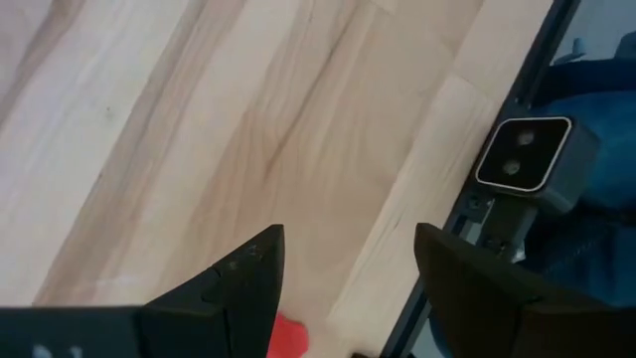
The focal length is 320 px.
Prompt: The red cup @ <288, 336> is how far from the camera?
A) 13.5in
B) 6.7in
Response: B

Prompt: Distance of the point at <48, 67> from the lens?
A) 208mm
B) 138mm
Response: B

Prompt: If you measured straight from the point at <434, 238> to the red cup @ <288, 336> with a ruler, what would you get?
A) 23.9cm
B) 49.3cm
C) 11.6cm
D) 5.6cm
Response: C

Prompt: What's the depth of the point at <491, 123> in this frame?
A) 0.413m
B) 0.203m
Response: B

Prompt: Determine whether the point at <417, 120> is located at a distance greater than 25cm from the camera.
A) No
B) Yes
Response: A

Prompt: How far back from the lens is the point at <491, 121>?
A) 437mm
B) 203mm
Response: B

